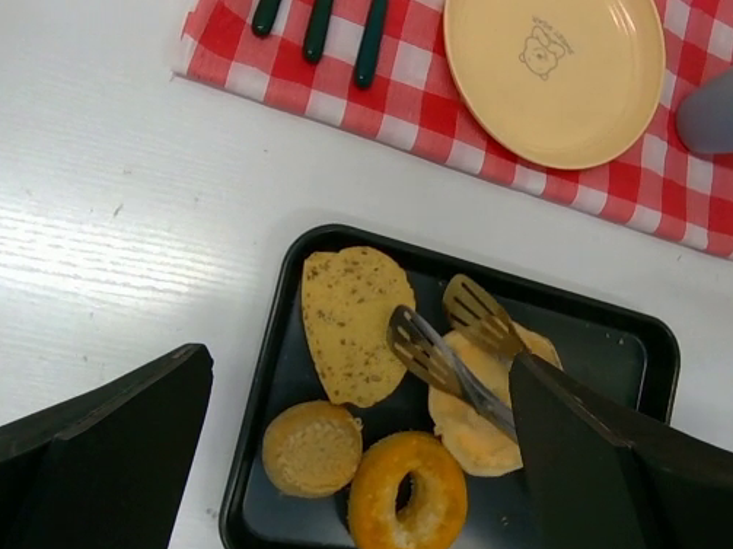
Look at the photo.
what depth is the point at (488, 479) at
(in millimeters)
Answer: Its depth is about 440 mm.
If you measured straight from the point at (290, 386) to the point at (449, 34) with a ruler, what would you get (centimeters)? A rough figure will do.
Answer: Around 28 cm, point to point.
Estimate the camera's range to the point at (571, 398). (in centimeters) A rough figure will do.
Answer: Estimated at 11 cm.
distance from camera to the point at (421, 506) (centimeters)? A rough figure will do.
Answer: 40 cm from the camera.
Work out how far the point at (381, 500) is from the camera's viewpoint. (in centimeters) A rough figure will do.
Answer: Close to 38 cm.
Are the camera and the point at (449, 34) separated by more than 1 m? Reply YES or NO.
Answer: NO
